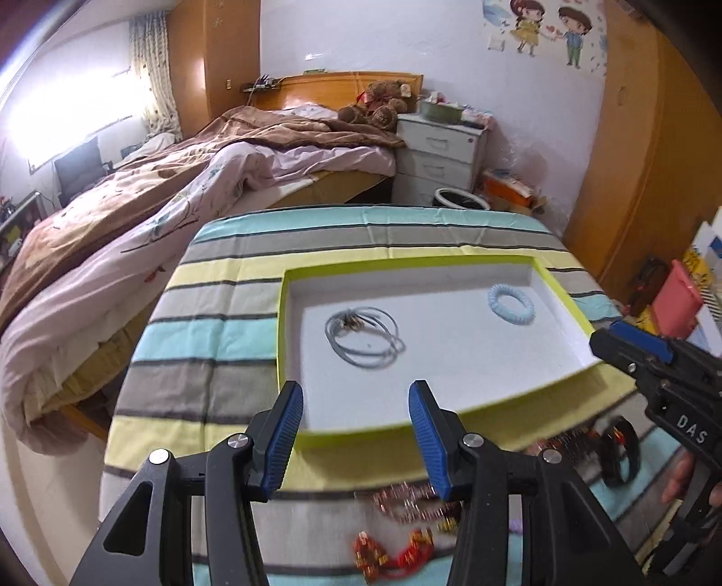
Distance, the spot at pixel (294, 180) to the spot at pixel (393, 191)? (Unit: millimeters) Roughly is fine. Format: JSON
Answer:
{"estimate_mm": 661}
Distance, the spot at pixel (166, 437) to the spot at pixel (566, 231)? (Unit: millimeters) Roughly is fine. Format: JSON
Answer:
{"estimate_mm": 1851}
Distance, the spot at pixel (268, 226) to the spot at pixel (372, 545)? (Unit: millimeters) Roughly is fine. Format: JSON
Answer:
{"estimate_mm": 372}
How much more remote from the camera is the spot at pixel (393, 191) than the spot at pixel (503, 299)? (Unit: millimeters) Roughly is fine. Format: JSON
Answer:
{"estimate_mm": 1049}
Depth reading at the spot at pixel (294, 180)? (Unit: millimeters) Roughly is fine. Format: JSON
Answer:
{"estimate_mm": 816}
